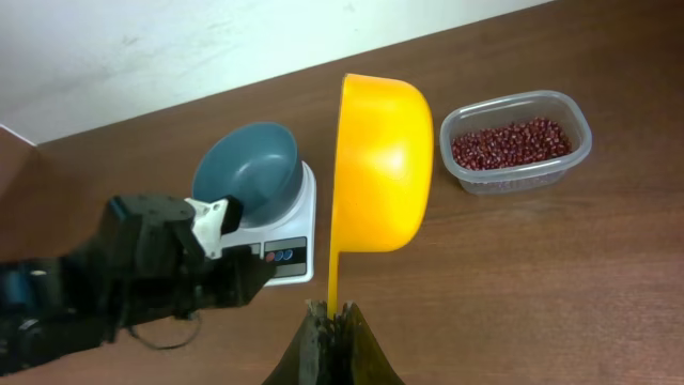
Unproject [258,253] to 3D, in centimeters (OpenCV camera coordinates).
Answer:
(-11.9, 9.1, 50.9)

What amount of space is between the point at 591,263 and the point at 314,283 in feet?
1.087

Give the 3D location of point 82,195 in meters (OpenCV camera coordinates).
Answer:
(-0.578, 0.007, 0.776)

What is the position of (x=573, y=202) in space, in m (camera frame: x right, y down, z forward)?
(0.289, 0.013, 0.424)

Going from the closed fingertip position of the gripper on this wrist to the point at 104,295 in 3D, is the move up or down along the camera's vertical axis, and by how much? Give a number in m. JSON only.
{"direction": "down", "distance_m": 0.050}

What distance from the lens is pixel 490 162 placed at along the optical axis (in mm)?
437

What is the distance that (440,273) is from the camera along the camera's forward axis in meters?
0.430

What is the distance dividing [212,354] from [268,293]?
10.9 centimetres

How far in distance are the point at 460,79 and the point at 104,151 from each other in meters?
0.829

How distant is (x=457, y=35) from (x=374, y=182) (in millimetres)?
673

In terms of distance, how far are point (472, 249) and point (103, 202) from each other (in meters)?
0.738

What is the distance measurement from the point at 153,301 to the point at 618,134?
0.582 meters

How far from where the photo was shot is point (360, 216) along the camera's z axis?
9.7 centimetres

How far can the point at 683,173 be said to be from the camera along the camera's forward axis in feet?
1.317

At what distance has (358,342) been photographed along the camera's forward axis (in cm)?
6.8

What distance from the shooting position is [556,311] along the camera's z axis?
0.369 metres

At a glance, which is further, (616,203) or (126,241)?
(616,203)

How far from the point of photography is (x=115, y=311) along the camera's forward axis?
292 millimetres

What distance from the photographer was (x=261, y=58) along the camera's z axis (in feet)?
2.435

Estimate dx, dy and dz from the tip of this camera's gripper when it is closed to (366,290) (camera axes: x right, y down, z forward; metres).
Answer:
(0.035, 0.092, 0.354)

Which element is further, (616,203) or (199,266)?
(616,203)

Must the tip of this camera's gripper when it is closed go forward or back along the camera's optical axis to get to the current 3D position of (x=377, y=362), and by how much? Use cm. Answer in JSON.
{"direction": "back", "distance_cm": 3.3}

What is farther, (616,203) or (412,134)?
(616,203)

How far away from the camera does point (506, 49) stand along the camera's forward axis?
0.600 meters

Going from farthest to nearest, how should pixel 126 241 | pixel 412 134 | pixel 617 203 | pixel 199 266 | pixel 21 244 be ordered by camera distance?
1. pixel 21 244
2. pixel 617 203
3. pixel 199 266
4. pixel 126 241
5. pixel 412 134

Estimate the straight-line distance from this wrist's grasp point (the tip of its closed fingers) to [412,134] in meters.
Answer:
0.055

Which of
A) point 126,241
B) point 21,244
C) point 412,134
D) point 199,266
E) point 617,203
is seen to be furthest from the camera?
point 21,244
